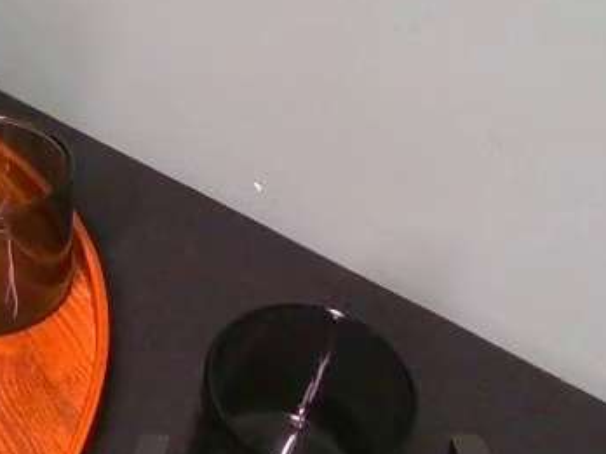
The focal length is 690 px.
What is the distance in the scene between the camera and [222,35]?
13.26 inches

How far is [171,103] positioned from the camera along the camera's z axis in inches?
14.58

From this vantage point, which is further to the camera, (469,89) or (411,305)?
(411,305)

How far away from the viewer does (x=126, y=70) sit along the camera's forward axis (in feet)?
1.230

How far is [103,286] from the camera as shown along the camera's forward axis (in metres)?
0.280

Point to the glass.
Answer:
(309,413)

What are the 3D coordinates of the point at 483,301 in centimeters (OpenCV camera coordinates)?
(8.7, 3.6, 33.3)

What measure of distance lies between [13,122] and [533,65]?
0.209m

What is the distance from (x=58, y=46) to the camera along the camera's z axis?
392 millimetres

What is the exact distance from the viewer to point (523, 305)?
323 millimetres

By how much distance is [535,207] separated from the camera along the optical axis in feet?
0.983

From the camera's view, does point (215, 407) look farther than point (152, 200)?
No

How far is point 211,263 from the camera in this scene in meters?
0.335

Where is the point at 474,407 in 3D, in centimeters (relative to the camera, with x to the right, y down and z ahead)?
(7.4, 7.9, 29.7)

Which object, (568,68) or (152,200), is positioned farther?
(152,200)

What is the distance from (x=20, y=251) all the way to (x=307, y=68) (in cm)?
15.4

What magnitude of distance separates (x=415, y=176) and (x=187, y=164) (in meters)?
0.133

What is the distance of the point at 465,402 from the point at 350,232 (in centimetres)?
10.2
